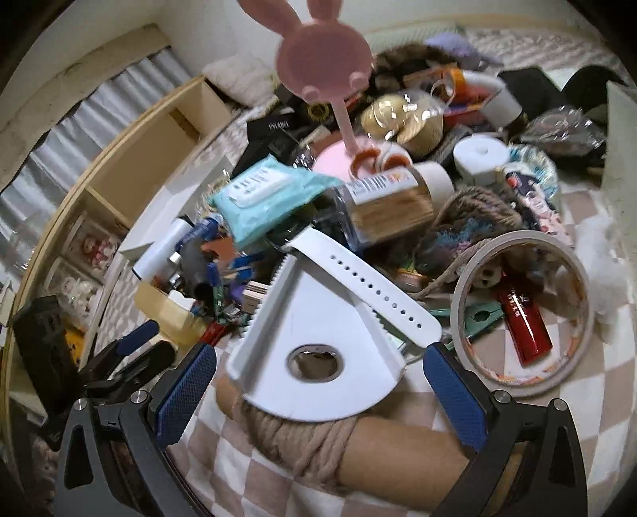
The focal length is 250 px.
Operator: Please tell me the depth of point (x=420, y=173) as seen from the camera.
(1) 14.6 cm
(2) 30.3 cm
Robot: 1
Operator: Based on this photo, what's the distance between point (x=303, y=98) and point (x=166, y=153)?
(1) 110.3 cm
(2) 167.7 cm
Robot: 1
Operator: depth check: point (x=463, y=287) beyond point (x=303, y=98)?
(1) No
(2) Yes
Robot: 1
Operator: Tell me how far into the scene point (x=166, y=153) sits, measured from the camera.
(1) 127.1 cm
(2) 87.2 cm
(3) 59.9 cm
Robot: 2
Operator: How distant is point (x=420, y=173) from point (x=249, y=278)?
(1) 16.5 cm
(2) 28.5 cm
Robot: 1
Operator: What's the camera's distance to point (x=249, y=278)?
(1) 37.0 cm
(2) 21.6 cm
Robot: 2
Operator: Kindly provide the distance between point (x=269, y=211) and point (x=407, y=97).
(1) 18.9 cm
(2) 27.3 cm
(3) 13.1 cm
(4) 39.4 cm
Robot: 1
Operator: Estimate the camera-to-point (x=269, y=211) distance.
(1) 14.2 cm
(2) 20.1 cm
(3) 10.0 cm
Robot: 2
